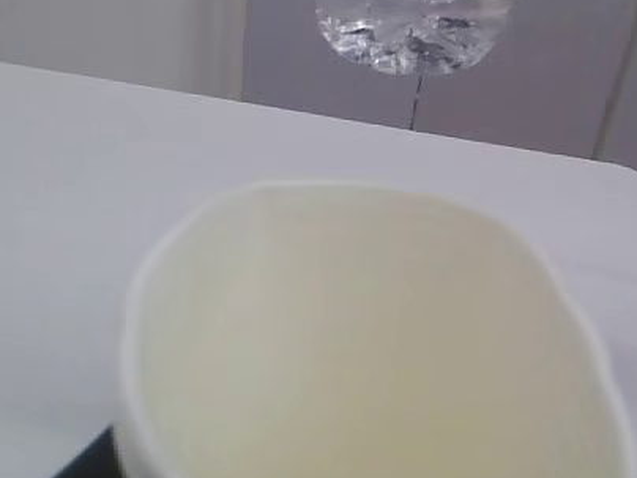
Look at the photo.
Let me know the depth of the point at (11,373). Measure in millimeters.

The camera is separated from the point at (11,373) by 292mm.

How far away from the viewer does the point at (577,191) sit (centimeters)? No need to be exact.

Seen from the camera, the point at (577,191) lies at a depth of 49cm.

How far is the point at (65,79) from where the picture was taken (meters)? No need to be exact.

Relative to the camera, the point at (65,79) sits at a depth of 0.56m.

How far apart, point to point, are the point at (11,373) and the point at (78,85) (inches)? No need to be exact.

A string stretched from the point at (11,373) to the point at (78,85) would measure 12in.

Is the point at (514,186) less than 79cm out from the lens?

yes

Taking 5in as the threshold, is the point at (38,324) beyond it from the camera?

yes

